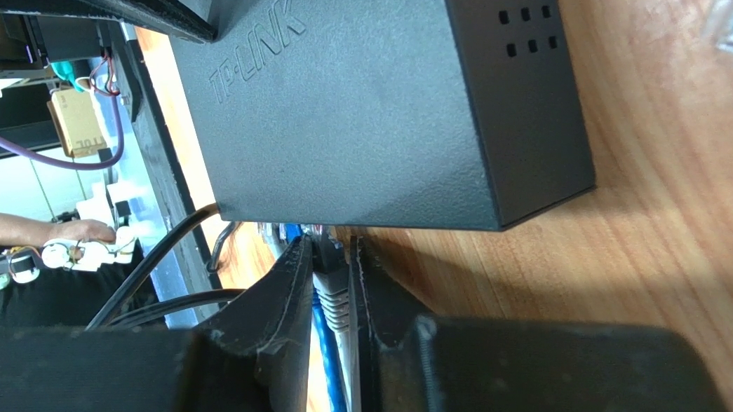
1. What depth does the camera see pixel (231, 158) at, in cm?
about 16.2 centimetres
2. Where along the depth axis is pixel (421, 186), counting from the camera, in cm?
about 8.1 centimetres
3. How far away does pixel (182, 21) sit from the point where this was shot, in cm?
about 12.6 centimetres
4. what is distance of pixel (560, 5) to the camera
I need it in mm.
about 76 millimetres
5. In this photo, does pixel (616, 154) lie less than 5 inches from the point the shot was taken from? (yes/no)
yes
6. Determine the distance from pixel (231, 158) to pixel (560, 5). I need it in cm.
about 11.9 centimetres
